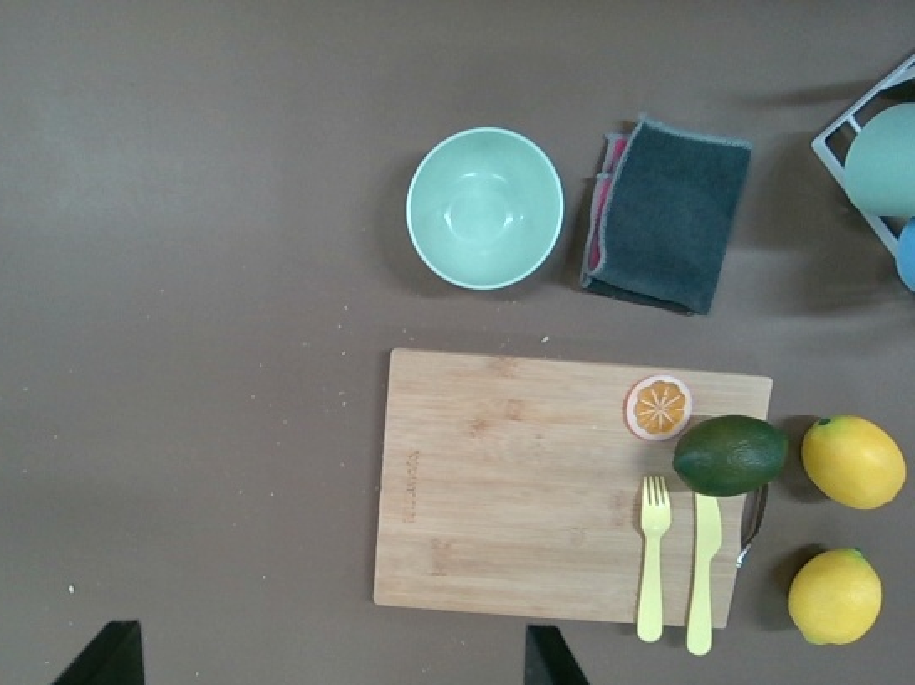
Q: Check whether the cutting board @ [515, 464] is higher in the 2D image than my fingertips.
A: yes
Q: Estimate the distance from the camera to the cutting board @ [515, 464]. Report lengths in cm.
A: 57.3 centimeters
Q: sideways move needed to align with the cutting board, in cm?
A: right: 13.1 centimeters
